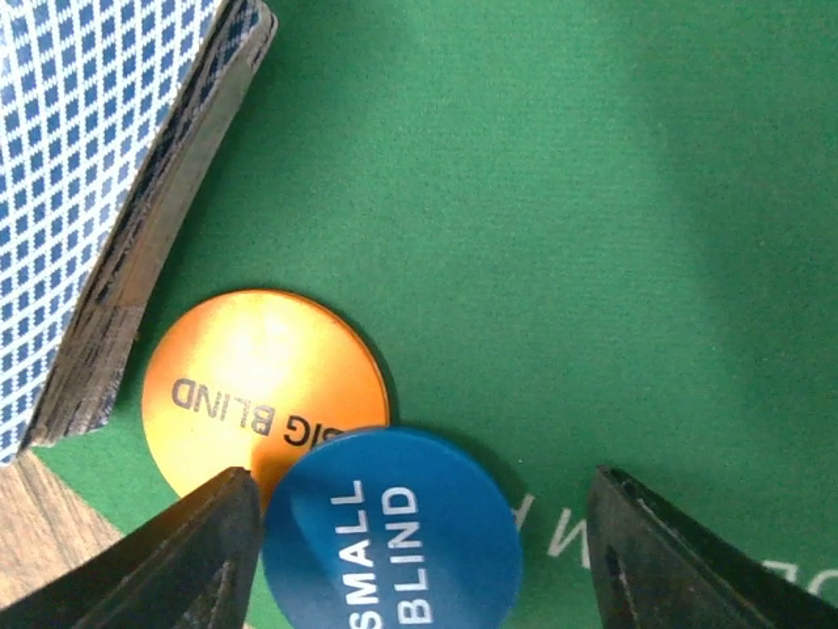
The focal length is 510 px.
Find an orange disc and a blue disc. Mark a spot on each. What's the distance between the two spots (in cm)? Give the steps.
Orange disc: at (259, 374), depth ≈ 9.6 cm
Blue disc: at (390, 531), depth ≈ 9.0 cm
Offset across the image ≈ 3.7 cm
Depth offset = 9.6 - 9.0 = 0.6 cm
Straight-line distance = √(offset across the image² + depth offset²) = √(3.7² + 0.6²) = 3.7 cm
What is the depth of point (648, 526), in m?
0.071
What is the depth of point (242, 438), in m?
0.098
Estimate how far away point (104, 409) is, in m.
0.097
